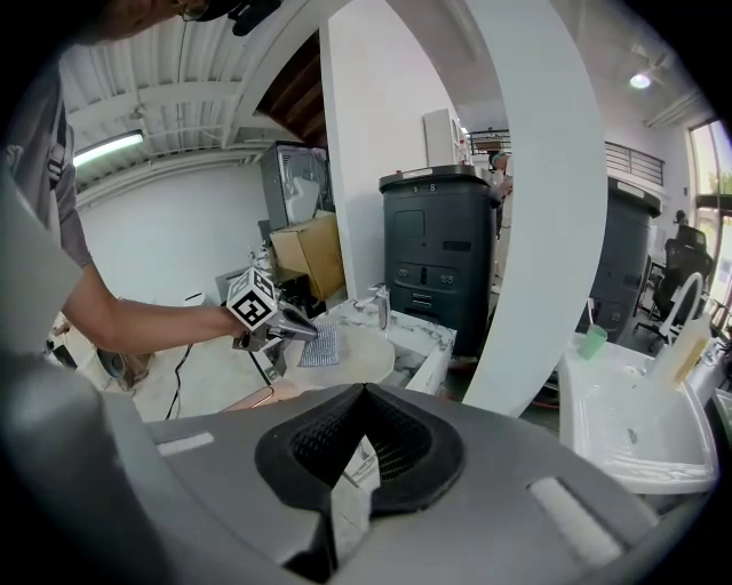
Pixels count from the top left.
Camera-wise, pixel x=399, y=251 or pixel x=486, y=259, which is closer?
Answer: pixel x=486, y=259
Camera-wise, pixel x=313, y=280 or pixel x=405, y=184, which is closer?
Answer: pixel x=405, y=184
Camera-wise, pixel x=297, y=229 or pixel x=490, y=187, which is closer?
Answer: pixel x=490, y=187
At what distance from the camera does pixel x=224, y=326 appear, in centimeters?
Answer: 26.5 centimeters
what's the real distance pixel x=399, y=251 to pixel x=224, y=326
(in centimeters)
Answer: 79.4 centimeters
How much is the distance from pixel x=486, y=259 to pixel x=313, y=280, in centimeters?
Answer: 93.7 centimeters
